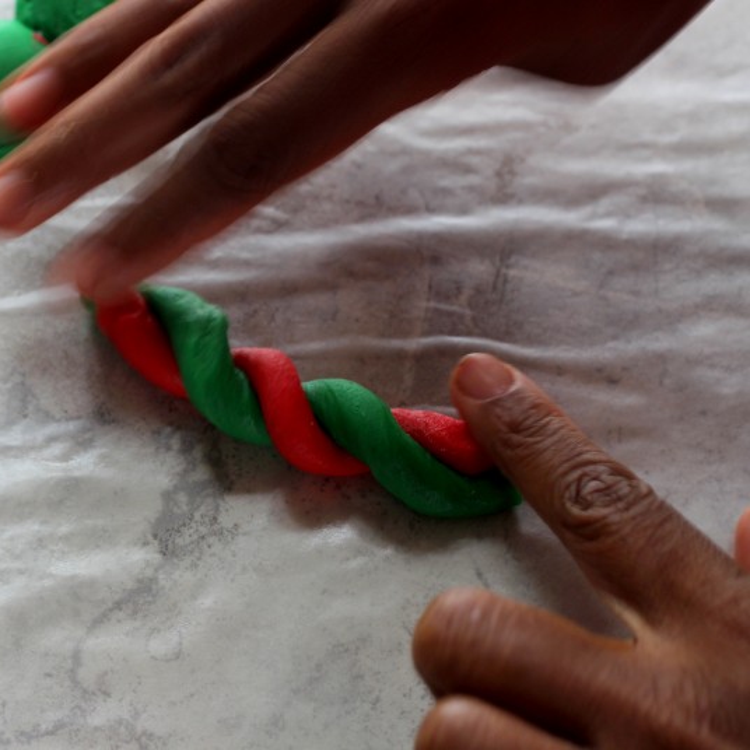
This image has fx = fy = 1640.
spatial distance the red dough strand near column 281, row 398 to the green dough strand near column 329, row 407	0.009m
spatial distance the twisted dough rope near column 301, row 409 to pixel column 248, row 302	0.039m
spatial distance pixel column 454, row 469 to pixel column 447, row 270	0.052m
the red dough strand near column 281, row 398 distance to camera	0.304m
